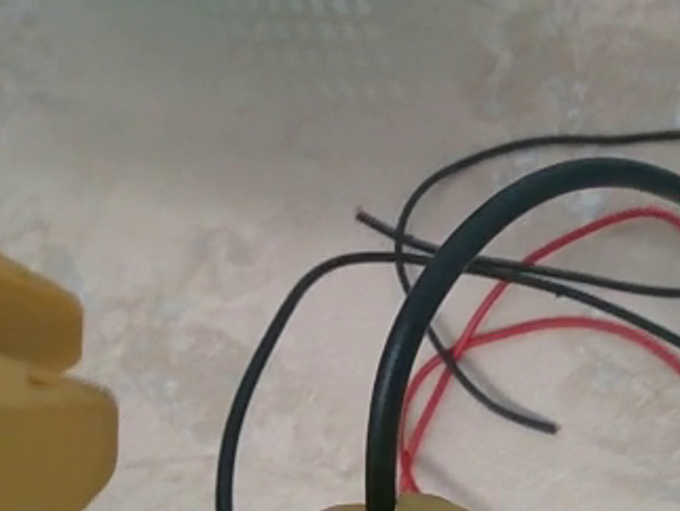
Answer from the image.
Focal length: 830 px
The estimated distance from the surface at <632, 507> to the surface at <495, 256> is 98 mm.
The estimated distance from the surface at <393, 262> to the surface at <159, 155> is 126 mm.
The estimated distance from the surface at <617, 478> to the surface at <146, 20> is 292 mm.
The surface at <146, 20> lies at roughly 401 mm from the camera.
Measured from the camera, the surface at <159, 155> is 377 mm away.
